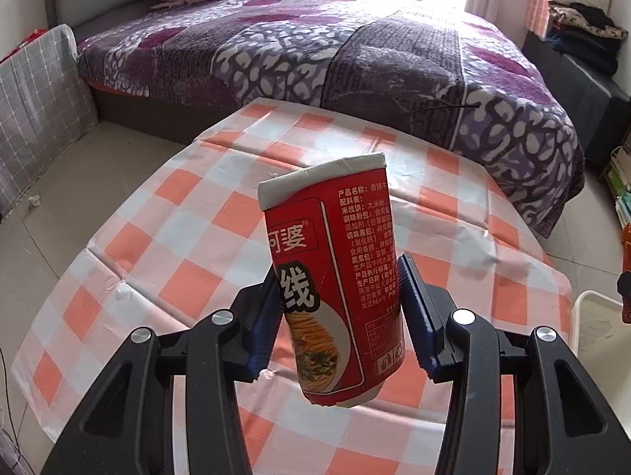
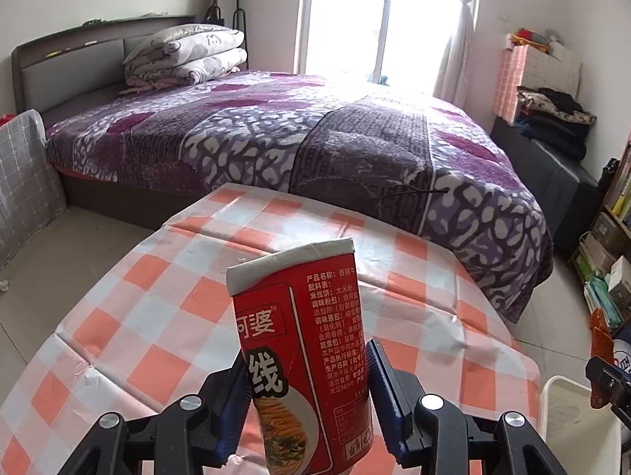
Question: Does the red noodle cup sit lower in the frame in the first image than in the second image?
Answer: No.

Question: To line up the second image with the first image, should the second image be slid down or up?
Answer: Up.

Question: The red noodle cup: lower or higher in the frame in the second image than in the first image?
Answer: Lower.

